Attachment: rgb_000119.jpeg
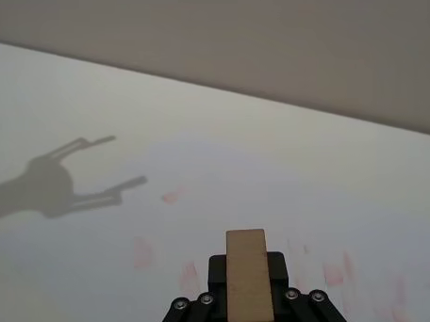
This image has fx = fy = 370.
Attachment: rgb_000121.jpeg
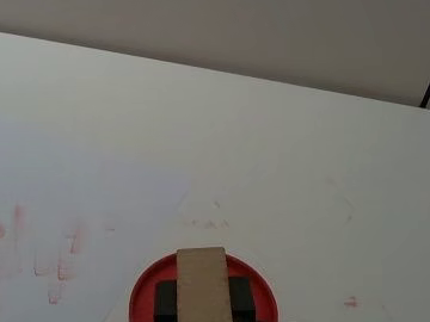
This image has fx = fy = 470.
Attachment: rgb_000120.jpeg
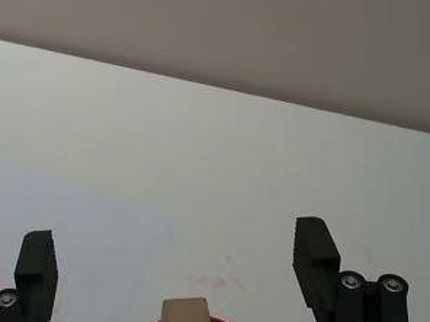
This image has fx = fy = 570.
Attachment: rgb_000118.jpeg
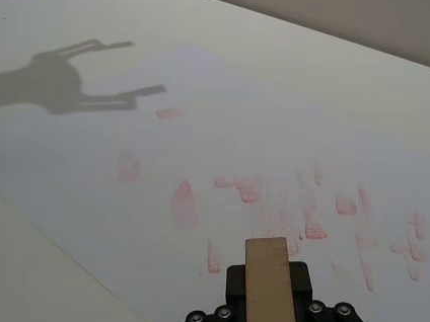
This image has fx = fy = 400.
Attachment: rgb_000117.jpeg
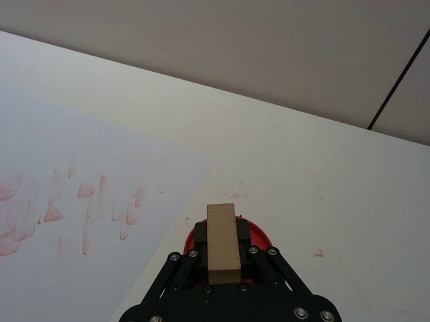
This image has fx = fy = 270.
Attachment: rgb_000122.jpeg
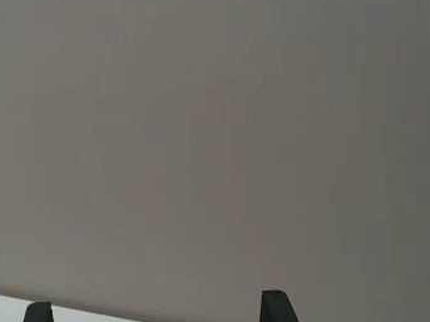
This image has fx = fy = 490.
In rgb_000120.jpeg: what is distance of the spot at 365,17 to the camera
Looks like 411 millimeters.
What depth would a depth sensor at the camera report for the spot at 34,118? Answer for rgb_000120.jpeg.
The depth is 365 millimeters.
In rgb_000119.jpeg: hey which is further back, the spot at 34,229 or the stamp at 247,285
The farther one is the spot at 34,229.
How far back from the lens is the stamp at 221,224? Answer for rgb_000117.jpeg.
Close to 152 millimeters.
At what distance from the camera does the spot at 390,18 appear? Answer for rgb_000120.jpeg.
It's roughly 409 millimeters from the lens.
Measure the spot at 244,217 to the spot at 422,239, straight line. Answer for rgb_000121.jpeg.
It comes to 100 millimeters.
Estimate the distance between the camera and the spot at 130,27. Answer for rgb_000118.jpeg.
Approximately 408 millimeters.
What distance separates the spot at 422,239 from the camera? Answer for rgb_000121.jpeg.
263 millimeters.
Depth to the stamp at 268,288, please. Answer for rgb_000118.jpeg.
I'd estimate 145 millimeters.
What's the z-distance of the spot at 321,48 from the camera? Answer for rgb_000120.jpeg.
429 millimeters or so.
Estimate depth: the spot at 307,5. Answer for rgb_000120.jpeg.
It's about 410 millimeters away.
